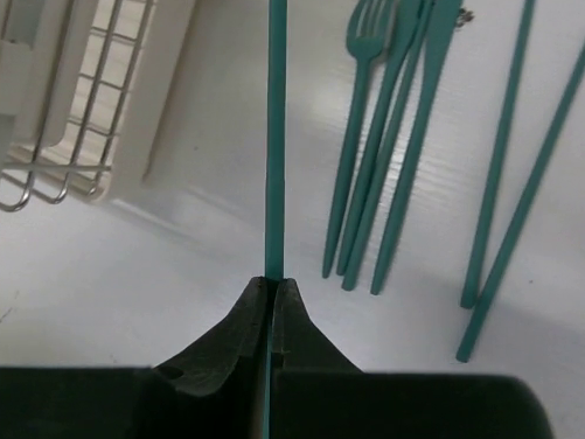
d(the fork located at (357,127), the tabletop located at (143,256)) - 0.18 m
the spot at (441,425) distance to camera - 0.03 m
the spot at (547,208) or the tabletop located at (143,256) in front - The spot at (547,208)
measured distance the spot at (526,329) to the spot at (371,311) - 0.08 m
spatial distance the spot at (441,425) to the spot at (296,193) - 0.26 m
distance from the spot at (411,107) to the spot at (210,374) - 0.23 m
